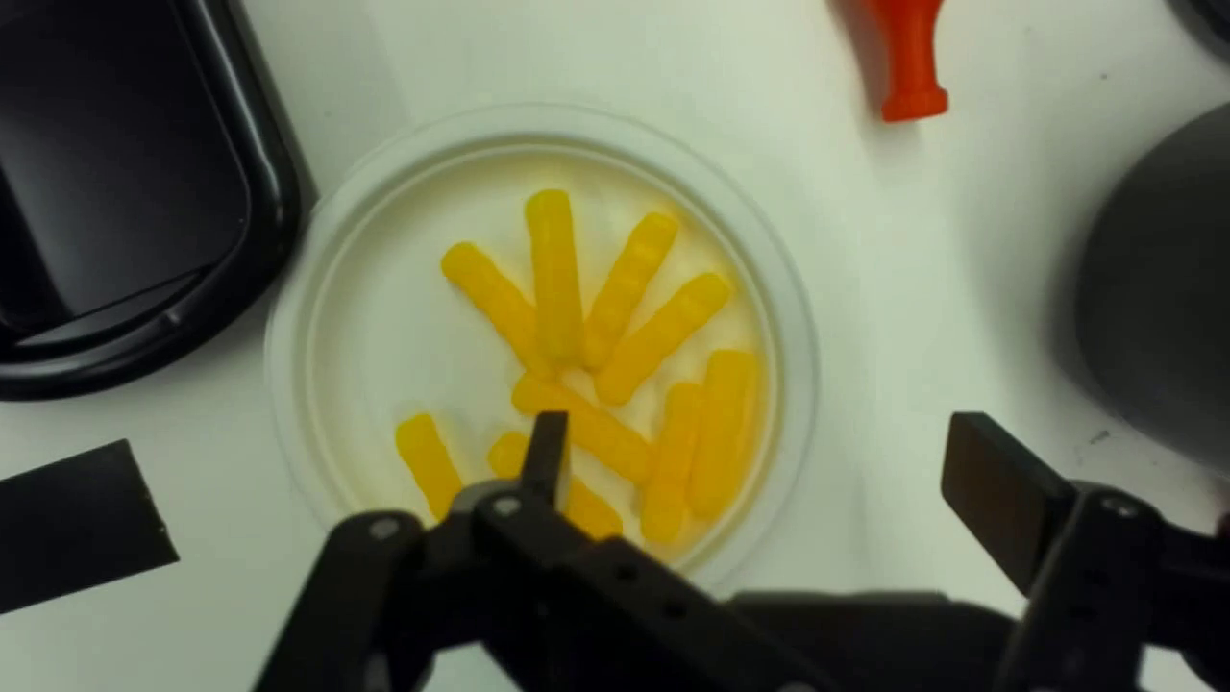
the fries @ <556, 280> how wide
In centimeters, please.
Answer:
1.4 centimeters
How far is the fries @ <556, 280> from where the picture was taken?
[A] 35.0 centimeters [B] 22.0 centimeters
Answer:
[B] 22.0 centimeters
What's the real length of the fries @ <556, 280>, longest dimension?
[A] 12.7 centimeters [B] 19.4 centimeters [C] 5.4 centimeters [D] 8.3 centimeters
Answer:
[C] 5.4 centimeters
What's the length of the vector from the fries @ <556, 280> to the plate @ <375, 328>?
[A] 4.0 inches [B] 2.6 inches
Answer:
[B] 2.6 inches
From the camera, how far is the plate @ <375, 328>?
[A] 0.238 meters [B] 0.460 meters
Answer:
[A] 0.238 meters
